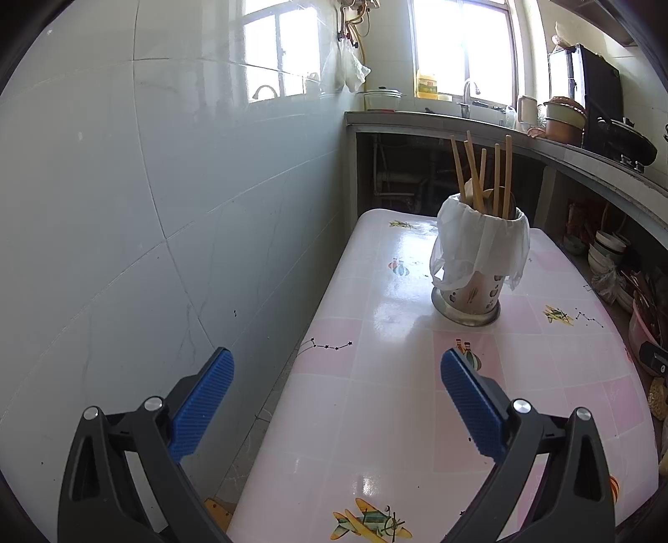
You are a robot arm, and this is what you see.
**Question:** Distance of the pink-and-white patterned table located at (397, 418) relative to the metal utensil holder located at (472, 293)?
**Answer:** 0.197 metres

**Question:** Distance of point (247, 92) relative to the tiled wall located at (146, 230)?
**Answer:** 0.372 metres

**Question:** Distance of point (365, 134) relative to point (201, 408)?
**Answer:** 1.556 metres

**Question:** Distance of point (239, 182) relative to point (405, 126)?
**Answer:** 0.935 metres

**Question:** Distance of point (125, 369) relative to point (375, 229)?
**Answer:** 0.587 metres

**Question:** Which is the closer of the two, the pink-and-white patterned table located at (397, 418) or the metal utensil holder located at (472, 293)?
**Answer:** the pink-and-white patterned table

